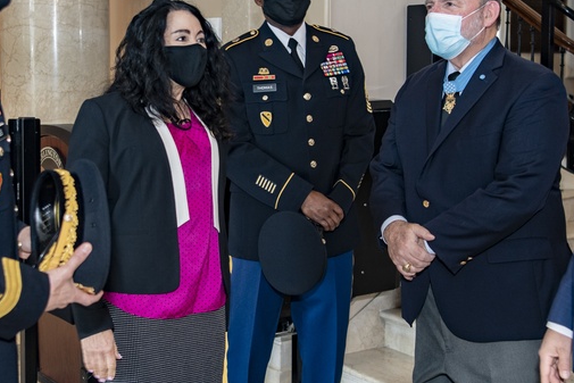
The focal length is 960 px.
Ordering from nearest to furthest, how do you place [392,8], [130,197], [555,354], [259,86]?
[555,354], [130,197], [259,86], [392,8]

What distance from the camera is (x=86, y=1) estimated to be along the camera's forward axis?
572 cm

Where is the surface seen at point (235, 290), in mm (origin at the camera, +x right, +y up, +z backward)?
(-175, -337, -3302)

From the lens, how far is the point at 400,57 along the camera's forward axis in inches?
186

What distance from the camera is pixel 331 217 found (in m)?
3.25

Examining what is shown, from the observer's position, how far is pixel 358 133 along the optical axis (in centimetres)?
346

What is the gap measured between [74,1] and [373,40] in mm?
2031

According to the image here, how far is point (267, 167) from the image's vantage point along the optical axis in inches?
127

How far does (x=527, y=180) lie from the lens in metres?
2.39

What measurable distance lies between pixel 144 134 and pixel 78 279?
0.69m

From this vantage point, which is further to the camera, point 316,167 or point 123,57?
point 316,167

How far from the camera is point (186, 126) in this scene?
245 centimetres

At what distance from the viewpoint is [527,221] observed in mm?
2472

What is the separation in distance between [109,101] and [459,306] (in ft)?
3.36

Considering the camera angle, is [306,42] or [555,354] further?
[306,42]

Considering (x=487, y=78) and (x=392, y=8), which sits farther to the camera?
(x=392, y=8)

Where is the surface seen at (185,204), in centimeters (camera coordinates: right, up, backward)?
(-25, -3, -239)

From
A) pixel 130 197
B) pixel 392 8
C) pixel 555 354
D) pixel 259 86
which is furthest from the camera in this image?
pixel 392 8

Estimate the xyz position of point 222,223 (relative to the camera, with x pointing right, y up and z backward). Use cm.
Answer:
(-17, -8, -252)

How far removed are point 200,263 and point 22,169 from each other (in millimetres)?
1041

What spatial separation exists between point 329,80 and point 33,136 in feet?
3.37

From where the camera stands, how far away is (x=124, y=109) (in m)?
2.36

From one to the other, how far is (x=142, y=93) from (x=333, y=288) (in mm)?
1260
